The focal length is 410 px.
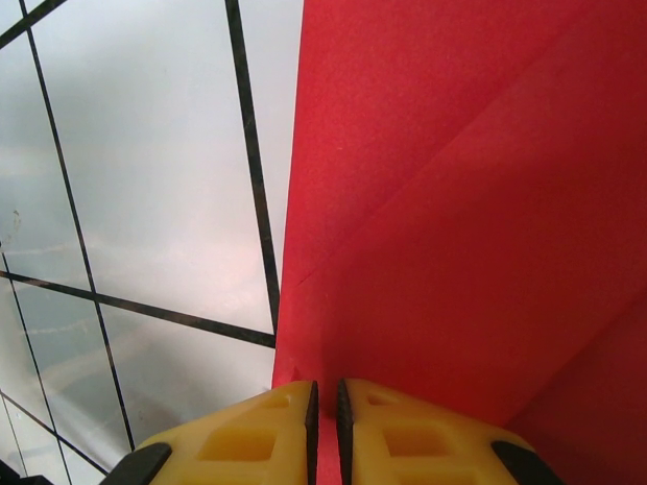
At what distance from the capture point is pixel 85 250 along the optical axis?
15.7 cm

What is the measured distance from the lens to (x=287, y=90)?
8.3cm

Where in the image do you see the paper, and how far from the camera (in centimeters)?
[456,202], 6.6 centimeters

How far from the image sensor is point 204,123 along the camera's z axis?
10.0 cm

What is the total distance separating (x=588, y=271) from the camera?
58 millimetres

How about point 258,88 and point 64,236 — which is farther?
point 64,236

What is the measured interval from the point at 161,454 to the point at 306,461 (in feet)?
0.072

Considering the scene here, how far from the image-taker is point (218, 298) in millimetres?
114

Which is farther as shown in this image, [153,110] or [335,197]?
[153,110]

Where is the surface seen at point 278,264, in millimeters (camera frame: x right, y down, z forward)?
(-11, 5, 97)

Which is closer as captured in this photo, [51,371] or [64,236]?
[64,236]

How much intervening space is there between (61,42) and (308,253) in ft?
0.371

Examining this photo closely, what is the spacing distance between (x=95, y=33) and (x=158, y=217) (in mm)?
56

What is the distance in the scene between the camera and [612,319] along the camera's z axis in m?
0.058

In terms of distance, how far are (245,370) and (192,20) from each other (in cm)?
8.9

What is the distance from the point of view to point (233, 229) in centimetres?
10.3

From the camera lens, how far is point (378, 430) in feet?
0.217

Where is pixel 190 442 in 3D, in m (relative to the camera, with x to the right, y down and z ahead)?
(-0.021, 0.031, 0.063)
